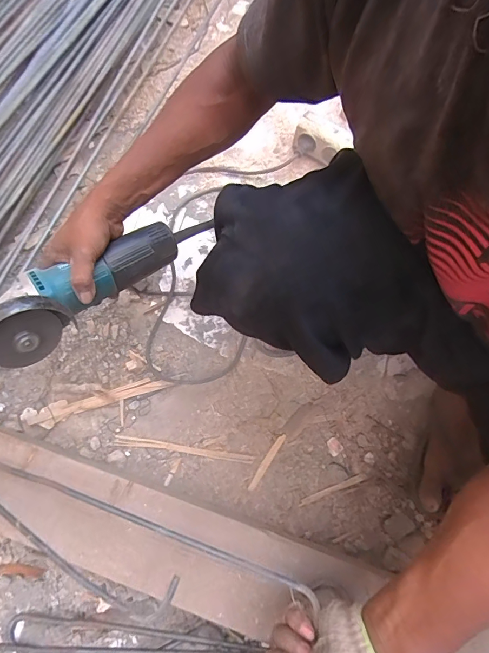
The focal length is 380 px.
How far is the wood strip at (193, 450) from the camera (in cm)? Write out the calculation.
Endpoints: (113, 439), (254, 459)
Real span: about 22.0 cm
Span in the image = sqrt((254 - 113)^2 + (459 - 439)^2) = 142 px
Depth = focal length * real span / span in the image = 380 * 22.0 / 142 = 58.9 cm
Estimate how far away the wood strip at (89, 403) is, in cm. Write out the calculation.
Endpoints: (27, 425), (157, 380)
Real span: about 22.0 cm
Span in the image = sqrt((157 - 27)^2 + (425 - 380)^2) = 138 px
Depth = focal length * real span / span in the image = 380 * 22.0 / 138 = 60.6 cm
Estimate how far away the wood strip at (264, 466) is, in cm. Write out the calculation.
Endpoints: (284, 433), (248, 491)
Real span: about 10.2 cm
Span in the image = sqrt((284 - 248)^2 + (491 - 433)^2) = 68 px
Depth = focal length * real span / span in the image = 380 * 10.2 / 68 = 57.0 cm
